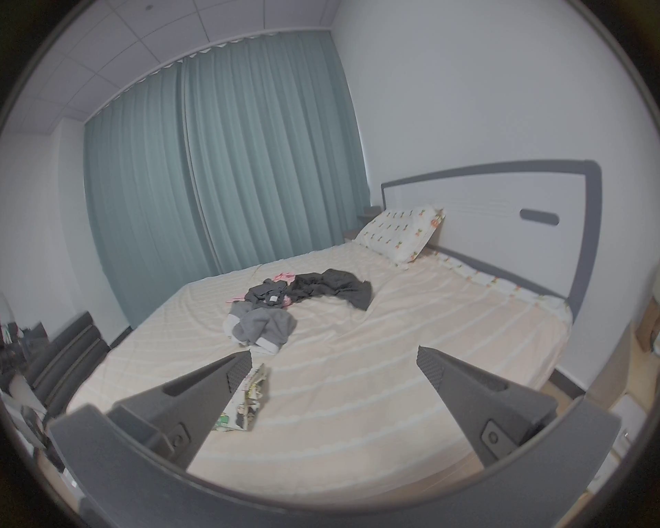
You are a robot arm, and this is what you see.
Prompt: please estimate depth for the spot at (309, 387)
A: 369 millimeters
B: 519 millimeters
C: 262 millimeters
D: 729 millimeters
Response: A

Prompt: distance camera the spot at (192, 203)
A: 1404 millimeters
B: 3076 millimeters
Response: A

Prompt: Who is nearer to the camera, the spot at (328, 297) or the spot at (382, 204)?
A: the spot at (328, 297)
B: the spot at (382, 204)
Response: A

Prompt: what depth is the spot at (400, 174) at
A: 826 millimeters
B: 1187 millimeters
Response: B

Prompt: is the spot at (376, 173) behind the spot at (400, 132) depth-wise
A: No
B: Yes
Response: B

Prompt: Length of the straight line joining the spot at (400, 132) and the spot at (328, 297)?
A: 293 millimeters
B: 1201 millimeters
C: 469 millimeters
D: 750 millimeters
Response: B

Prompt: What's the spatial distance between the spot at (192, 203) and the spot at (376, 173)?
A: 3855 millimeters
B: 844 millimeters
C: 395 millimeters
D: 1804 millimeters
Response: D

